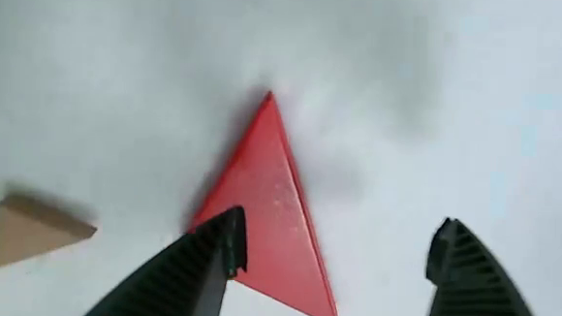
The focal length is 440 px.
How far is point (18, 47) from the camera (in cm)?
14.6
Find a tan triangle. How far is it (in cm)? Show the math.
Pixel: (30, 229)
Edges: (27, 198), (44, 252)
Size in pixels = √((44 − 27)² + (252 − 198)²) = 57 px
Real size ≈ 2.2 cm
Distance = focal length × real size ÷ size in pixels = 440 × 2.2 ÷ 57 = 17.0 cm
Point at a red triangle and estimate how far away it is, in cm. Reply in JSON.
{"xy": [259, 180], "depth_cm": 16.1}
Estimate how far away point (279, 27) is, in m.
0.14
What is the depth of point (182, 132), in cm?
15.7
